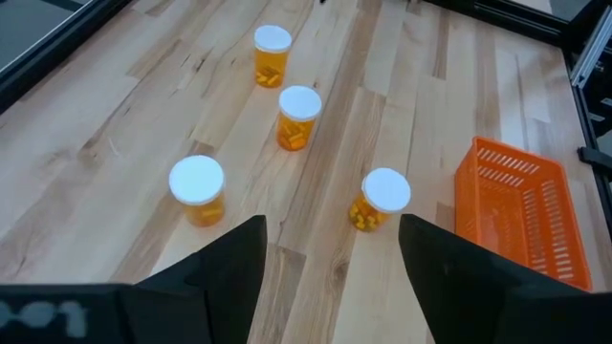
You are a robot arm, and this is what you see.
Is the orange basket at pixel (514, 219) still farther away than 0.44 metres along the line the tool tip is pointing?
no
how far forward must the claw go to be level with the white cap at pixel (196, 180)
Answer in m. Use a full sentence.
Only counting the approach direction, the white cap at pixel (196, 180) is forward of the fingertip plane by 0.145 metres.
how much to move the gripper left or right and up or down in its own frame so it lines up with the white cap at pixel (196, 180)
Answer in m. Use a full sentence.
The sideways and vertical offset from the gripper's axis to the white cap at pixel (196, 180) is 0.104 metres left and 0.037 metres down.
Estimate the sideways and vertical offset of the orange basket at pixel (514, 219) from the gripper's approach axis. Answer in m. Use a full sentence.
The in-plane displacement from the gripper axis to the orange basket at pixel (514, 219) amounts to 0.243 metres right and 0.125 metres down.
